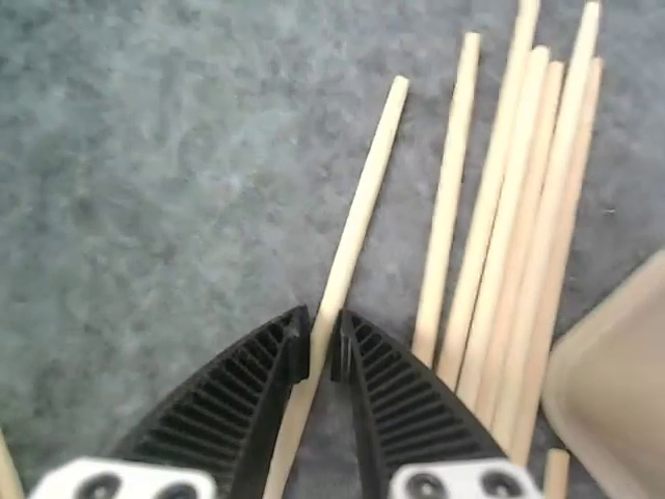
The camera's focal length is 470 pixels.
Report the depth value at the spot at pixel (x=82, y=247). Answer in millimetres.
133 millimetres.
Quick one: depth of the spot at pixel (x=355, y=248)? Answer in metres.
Roughly 0.139 metres.
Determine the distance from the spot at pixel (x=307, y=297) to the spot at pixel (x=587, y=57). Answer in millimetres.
Roughly 119 millimetres.
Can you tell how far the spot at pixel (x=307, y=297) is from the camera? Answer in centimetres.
Somewhere near 13.8 centimetres.
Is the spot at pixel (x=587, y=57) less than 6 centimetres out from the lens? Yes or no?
no
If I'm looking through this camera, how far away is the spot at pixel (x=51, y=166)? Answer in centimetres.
Around 13.4 centimetres.
